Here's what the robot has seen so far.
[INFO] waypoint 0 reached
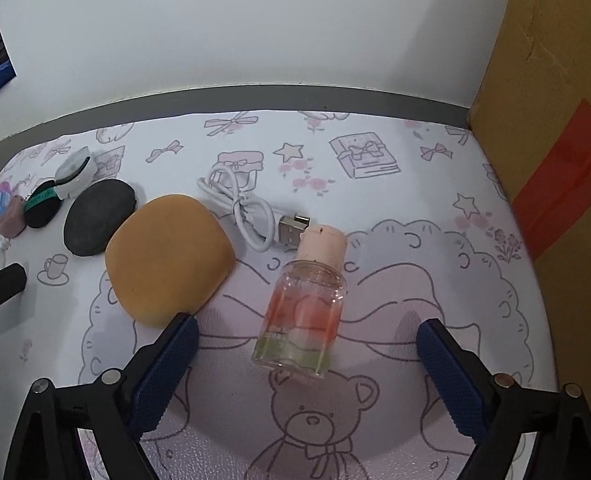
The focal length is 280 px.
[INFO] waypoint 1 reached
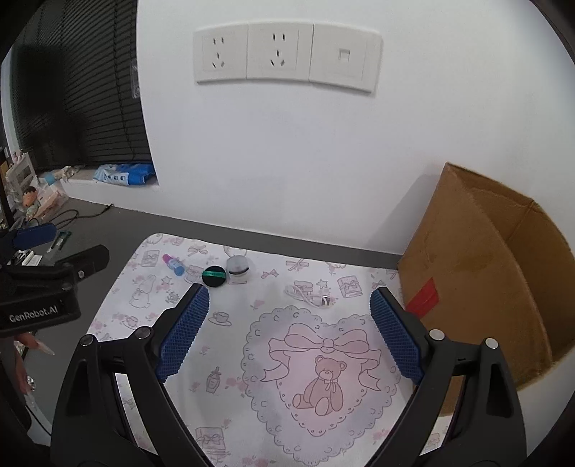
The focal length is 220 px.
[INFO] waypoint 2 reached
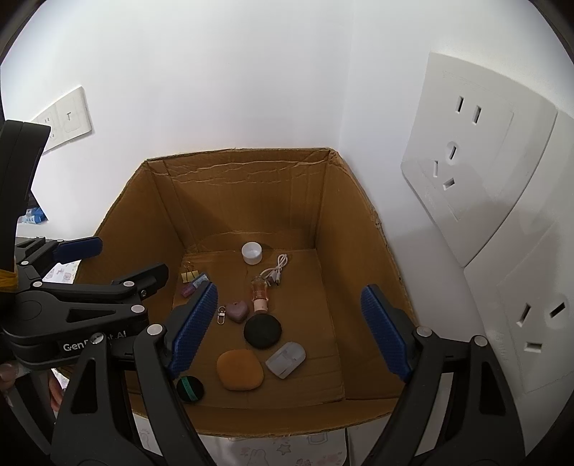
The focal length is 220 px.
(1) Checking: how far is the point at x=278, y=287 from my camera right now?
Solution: 367 millimeters
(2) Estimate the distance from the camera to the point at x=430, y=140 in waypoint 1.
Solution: 262 millimeters
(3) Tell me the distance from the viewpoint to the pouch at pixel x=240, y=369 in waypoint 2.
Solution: 255 millimeters
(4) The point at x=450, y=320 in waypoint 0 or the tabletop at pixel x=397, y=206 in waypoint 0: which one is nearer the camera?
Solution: the point at x=450, y=320 in waypoint 0
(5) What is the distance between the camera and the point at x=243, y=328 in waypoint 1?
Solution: 296 millimeters
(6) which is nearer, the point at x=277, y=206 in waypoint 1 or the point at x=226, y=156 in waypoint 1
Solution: the point at x=226, y=156 in waypoint 1
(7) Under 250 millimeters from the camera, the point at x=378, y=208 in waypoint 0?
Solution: yes
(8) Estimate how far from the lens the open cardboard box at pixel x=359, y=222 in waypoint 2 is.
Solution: 218 millimeters
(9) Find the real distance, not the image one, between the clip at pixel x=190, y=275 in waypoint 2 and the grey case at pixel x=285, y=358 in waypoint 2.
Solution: 218 millimeters
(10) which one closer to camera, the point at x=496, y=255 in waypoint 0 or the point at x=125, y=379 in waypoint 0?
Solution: the point at x=125, y=379 in waypoint 0
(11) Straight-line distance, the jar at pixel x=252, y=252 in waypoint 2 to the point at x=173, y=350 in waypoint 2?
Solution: 325 millimeters
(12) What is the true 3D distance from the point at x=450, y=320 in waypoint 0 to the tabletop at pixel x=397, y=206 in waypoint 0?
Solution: 69 millimeters
